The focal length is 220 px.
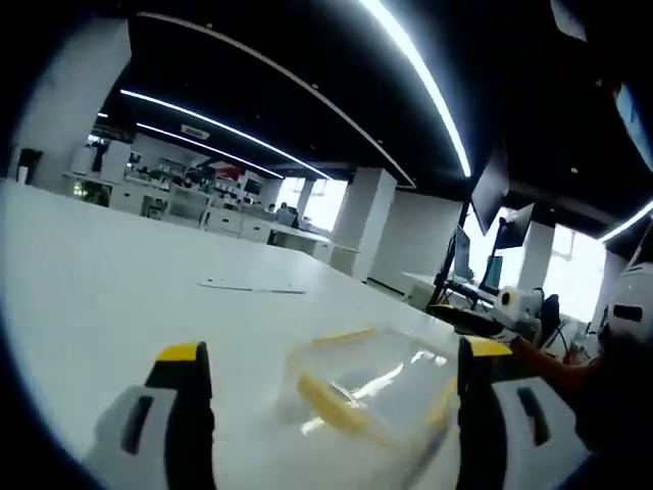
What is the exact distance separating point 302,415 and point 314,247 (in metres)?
3.08

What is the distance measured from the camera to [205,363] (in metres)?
0.08

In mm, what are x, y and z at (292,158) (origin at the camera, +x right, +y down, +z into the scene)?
(-978, -2181, 5139)

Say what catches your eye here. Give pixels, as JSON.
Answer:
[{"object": "white table", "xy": [112, 296]}]

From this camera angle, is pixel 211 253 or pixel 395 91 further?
pixel 395 91

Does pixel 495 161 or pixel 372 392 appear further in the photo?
pixel 495 161

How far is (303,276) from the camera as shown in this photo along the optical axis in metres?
0.77

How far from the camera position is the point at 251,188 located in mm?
5194

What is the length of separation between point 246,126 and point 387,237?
433.6 centimetres

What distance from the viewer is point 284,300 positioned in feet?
1.57

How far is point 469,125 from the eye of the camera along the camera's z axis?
204.3cm

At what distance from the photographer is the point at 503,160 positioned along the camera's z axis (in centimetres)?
69.6

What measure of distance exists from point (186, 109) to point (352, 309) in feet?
17.07

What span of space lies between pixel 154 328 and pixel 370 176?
486.0cm

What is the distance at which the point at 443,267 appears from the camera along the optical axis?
0.93 meters

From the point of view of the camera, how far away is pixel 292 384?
0.21 m

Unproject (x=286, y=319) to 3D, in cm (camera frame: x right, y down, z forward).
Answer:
(-8.5, 14.3, 38.9)

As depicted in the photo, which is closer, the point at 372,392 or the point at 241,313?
the point at 372,392
